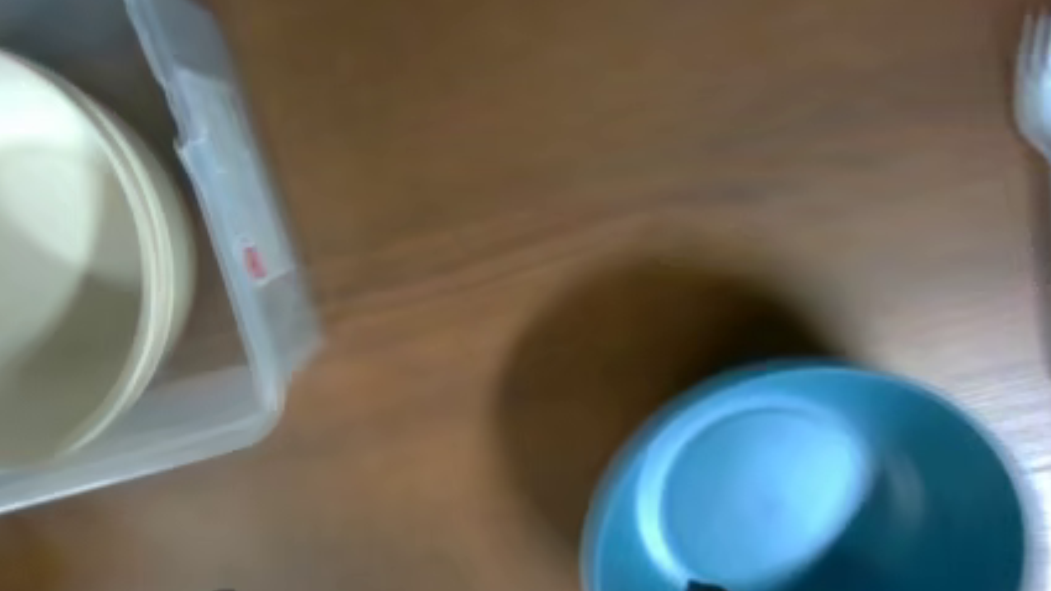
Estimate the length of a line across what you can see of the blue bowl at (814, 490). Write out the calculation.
Actual size ≈ 16.7 cm
Opposite edges: (585, 534), (1027, 555)
Apparent size = √((1027 − 585)² + (555 − 534)²) = 442 px
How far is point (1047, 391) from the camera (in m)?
0.347
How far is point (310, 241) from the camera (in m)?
0.377
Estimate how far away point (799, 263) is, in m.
0.349
